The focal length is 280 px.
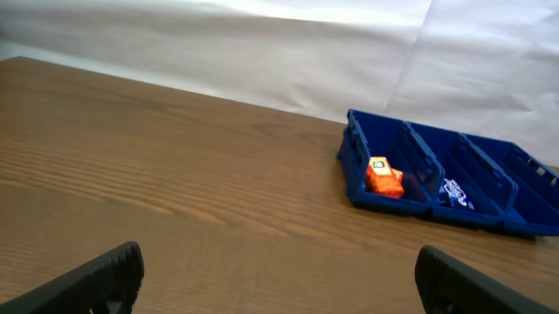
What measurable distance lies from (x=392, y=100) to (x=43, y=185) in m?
0.58

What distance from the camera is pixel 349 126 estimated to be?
442 mm

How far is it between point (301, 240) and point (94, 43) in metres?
0.58

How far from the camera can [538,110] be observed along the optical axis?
56.5cm

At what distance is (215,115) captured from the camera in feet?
1.78

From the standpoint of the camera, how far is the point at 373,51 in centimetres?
52.9

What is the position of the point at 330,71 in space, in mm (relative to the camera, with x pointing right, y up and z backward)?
(113, 171, -557)

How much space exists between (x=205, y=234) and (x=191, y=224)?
2.0cm

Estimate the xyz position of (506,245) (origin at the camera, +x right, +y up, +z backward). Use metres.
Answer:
(0.314, -0.118, -0.378)

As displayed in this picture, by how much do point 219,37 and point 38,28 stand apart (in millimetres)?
382

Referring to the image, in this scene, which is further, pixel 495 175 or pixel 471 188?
pixel 471 188

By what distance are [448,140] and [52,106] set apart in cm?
66.6

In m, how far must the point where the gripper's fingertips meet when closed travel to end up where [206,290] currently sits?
0.19

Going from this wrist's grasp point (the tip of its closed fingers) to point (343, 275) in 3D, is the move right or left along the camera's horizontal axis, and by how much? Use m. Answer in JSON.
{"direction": "right", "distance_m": 0.073}

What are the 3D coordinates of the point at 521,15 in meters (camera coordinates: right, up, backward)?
(0.423, 0.244, -0.481)

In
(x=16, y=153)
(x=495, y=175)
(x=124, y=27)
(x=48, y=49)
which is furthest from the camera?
(x=48, y=49)

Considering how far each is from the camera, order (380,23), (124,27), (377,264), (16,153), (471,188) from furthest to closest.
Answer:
(124,27), (380,23), (471,188), (16,153), (377,264)

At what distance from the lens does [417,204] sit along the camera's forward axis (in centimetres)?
36.2

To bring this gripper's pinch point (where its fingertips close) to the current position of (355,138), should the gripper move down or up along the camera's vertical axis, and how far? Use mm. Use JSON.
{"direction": "up", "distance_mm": 64}

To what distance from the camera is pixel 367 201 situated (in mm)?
368

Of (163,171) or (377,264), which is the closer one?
(377,264)

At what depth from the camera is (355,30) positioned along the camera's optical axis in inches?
20.23

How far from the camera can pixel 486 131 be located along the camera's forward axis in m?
0.59

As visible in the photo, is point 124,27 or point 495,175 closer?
point 495,175

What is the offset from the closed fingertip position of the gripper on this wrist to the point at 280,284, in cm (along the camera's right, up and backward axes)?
(0.7, -8.6, -17.4)

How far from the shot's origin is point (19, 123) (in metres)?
0.41

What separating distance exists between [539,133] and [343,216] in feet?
1.75
